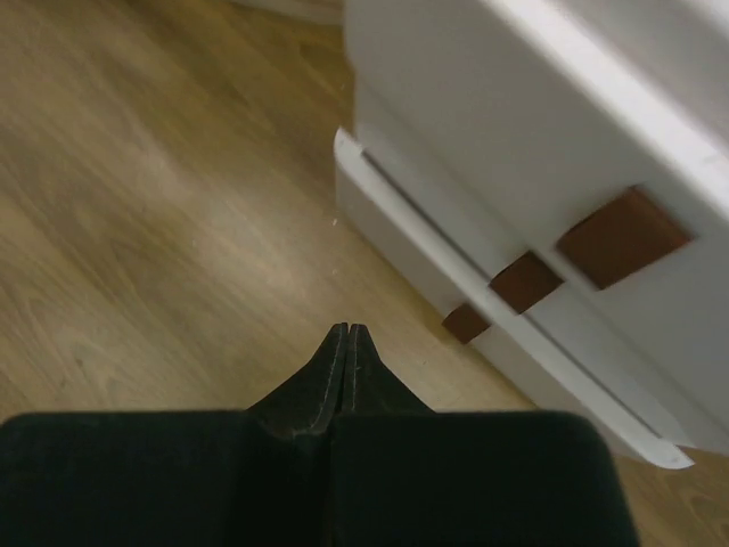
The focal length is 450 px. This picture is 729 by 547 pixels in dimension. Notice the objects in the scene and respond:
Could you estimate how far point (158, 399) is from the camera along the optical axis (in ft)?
0.981

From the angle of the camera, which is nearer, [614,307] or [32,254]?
[614,307]

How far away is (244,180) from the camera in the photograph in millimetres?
335

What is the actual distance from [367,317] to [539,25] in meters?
0.227

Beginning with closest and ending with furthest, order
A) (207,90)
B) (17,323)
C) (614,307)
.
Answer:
(614,307) → (17,323) → (207,90)

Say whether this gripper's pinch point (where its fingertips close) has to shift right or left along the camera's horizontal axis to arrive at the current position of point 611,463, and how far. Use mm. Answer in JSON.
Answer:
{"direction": "right", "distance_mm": 24}

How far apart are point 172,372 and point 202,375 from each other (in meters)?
0.020

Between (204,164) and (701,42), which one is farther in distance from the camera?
(204,164)

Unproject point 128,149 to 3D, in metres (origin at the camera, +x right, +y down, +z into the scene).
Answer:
(-0.181, -0.095, 0.335)

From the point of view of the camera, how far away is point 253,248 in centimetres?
32.4

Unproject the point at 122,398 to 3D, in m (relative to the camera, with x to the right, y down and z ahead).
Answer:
(-0.165, 0.082, 0.298)

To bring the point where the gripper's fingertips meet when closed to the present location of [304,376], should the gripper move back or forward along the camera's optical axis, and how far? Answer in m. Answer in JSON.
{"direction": "back", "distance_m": 0.051}

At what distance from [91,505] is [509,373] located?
0.299 metres

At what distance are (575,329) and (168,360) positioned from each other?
0.838 feet

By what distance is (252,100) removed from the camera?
34.9cm

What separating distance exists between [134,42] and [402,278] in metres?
0.285

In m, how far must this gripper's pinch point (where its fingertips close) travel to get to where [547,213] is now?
0.083

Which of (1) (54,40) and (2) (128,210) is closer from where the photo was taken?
(2) (128,210)

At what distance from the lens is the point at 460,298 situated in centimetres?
26.5

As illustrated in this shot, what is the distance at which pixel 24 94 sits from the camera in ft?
1.115

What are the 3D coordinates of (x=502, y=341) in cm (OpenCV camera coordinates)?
(8.0, 3.9, 26.5)

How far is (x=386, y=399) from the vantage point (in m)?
0.085

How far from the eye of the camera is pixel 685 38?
0.099 metres

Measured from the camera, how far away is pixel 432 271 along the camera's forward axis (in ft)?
0.887

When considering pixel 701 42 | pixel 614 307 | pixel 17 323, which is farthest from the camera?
pixel 17 323

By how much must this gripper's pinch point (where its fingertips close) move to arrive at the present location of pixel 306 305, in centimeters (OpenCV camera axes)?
(-3.7, 0.2, 16.9)

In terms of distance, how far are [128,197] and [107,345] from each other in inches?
4.26
